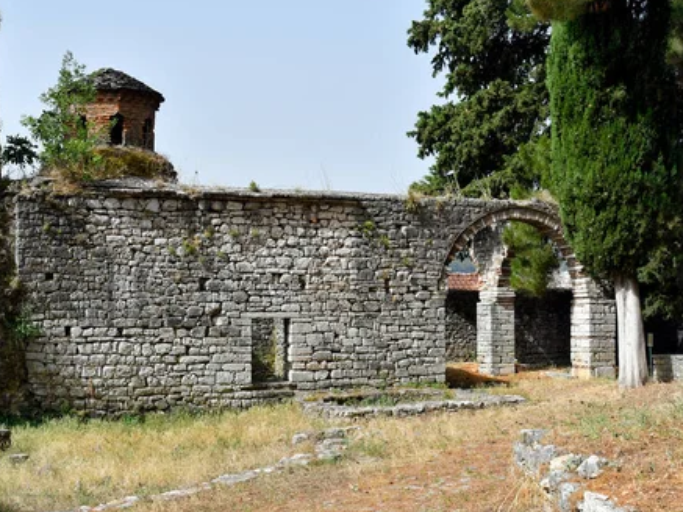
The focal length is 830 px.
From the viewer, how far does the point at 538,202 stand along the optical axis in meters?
18.4

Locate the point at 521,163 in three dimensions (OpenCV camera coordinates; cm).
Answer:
(524, -271, 2442)

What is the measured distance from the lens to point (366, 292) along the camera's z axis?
53.8 feet

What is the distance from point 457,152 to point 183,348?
13.9m

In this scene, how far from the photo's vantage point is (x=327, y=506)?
26.9ft

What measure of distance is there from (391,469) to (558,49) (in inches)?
409

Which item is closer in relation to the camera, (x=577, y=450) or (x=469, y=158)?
(x=577, y=450)

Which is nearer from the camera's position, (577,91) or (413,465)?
(413,465)

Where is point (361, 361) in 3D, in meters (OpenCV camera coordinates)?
(0.40, 2.07, 16.23)

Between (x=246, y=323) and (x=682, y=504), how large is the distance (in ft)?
35.1

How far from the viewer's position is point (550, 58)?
16884 millimetres

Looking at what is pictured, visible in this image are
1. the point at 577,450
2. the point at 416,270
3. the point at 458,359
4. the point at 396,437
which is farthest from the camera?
the point at 458,359

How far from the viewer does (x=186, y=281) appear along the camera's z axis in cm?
1522

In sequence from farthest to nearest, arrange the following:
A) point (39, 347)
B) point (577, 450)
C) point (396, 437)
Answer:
point (39, 347)
point (396, 437)
point (577, 450)

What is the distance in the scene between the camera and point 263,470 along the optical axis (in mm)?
10087

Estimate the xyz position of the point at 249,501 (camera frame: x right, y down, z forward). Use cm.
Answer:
(-97, 259, 868)

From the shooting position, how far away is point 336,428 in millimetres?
12029

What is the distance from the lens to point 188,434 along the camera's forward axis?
41.2ft

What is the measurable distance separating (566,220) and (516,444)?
9219 millimetres

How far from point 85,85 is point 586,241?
1015 centimetres

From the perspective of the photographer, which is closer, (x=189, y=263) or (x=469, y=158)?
(x=189, y=263)

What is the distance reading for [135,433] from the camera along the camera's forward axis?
1281 cm

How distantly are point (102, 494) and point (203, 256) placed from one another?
21.9 feet
